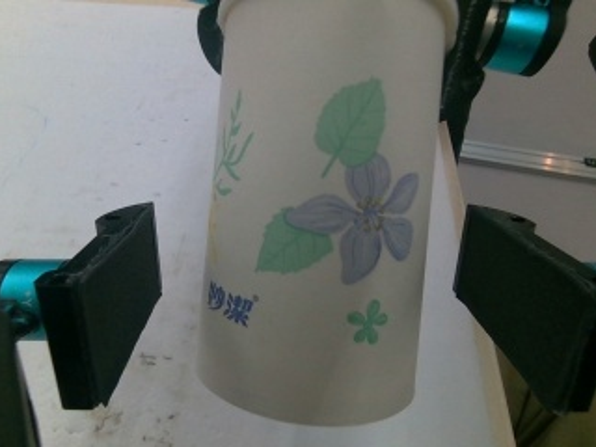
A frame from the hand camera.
<question>Depth estimate for the point at (339, 49), please.</question>
<answer>7.6 centimeters.</answer>
<question>Depth estimate for the point at (107, 382), please.</question>
<answer>7.5 centimeters.</answer>
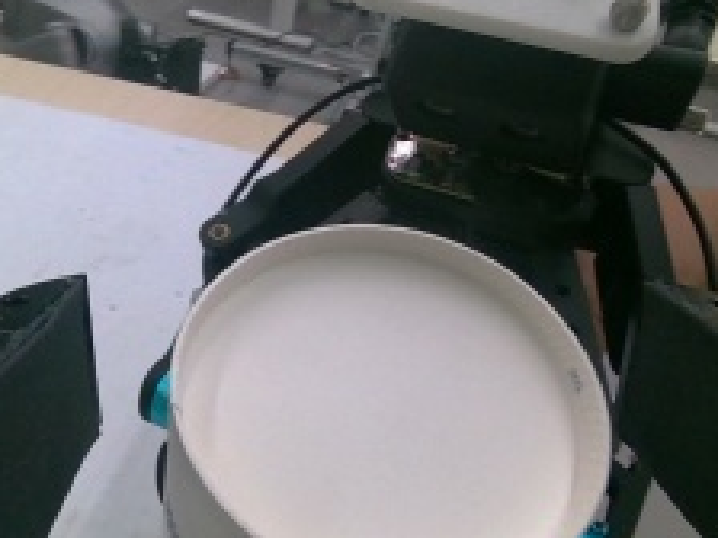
<question>Depth estimate for the point at (65, 24), please.</question>
<answer>171.5 centimeters.</answer>
<question>Depth estimate for the point at (56, 421), please.</question>
<answer>8.3 centimeters.</answer>
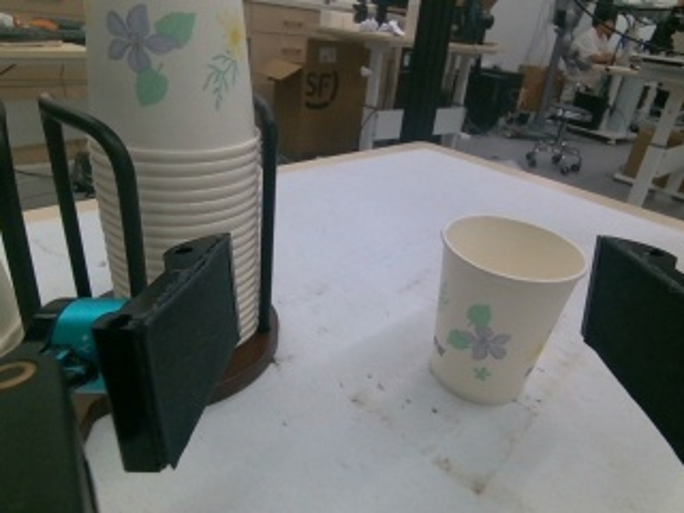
<question>Depth estimate for the point at (353, 37), please.</question>
<answer>219.6 centimeters.</answer>
<question>Depth estimate for the point at (343, 48), please.</question>
<answer>251.1 centimeters.</answer>
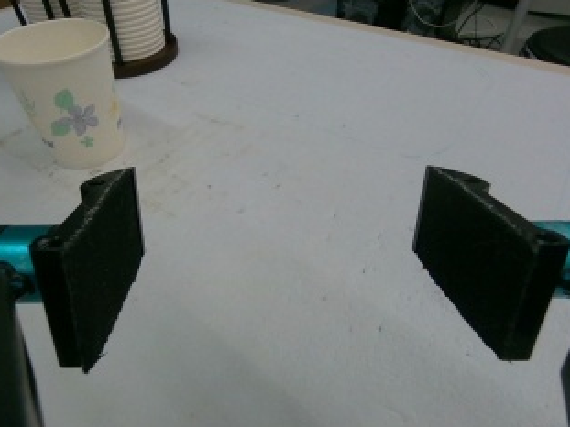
<question>Depth estimate for the point at (389, 336), please.</question>
<answer>18.5 centimeters.</answer>
<question>Depth estimate for the point at (35, 105), please.</question>
<answer>22.8 centimeters.</answer>
